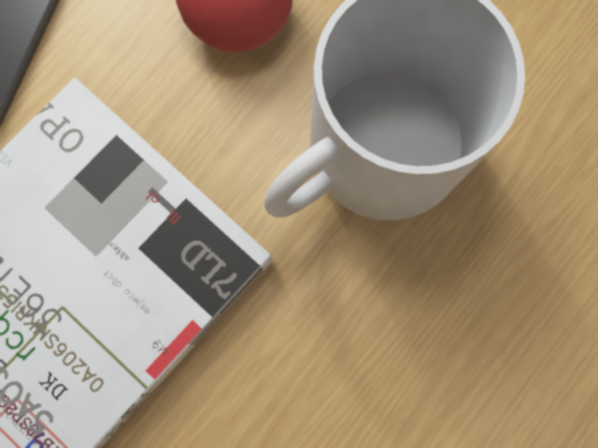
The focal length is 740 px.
The distance between the lens and the mug located at [403, 105] is 399 millimetres.
From the spot at [396, 255] to the mug located at [403, 105] it is 81 millimetres.
Relative to the camera, the spot at [57, 176] sits at a depth of 377 millimetres.
